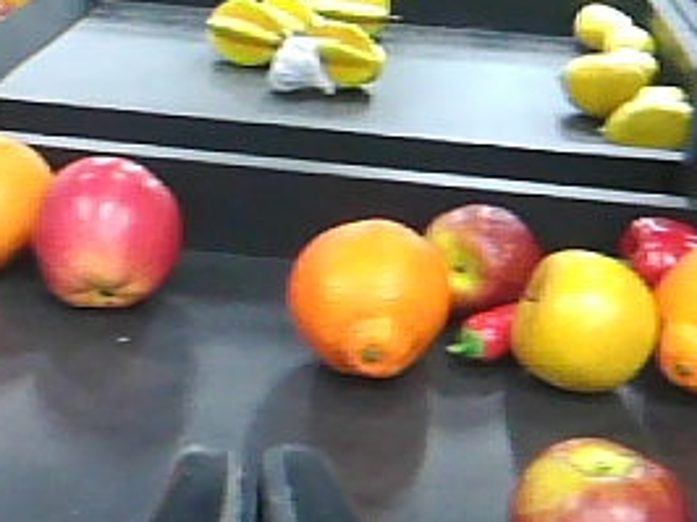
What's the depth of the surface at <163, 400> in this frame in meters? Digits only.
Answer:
0.7
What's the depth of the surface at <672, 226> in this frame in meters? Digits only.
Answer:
0.9
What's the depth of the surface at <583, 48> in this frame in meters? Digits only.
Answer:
1.6
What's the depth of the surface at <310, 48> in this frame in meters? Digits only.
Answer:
1.3
